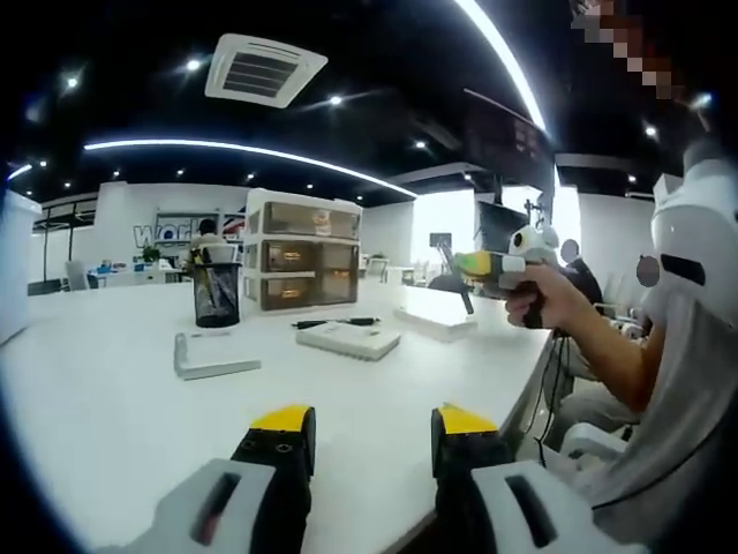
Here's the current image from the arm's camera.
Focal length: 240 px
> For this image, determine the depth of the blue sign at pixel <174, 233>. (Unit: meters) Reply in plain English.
The range from the camera to the blue sign at pixel <174, 233> is 3.73 meters.
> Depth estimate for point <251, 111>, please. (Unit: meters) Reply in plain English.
Point <251, 111> has a depth from the camera of 2.27 meters.
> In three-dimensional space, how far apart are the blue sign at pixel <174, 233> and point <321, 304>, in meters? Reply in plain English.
The vector from the blue sign at pixel <174, 233> to point <321, 304> has a length of 5.35 meters.
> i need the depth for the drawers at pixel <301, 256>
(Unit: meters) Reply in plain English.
The distance from the camera to the drawers at pixel <301, 256> is 0.45 meters.
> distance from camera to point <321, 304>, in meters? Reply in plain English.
From the lens, point <321, 304> is about 0.50 meters away.
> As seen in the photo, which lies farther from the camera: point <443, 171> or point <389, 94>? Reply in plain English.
Between point <389, 94> and point <443, 171>, the one that lies farther from the camera is point <443, 171>.
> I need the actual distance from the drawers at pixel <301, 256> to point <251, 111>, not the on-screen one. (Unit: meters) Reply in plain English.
The direct distance between the drawers at pixel <301, 256> and point <251, 111> works out to 3.31 meters.
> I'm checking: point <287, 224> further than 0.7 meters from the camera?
nope
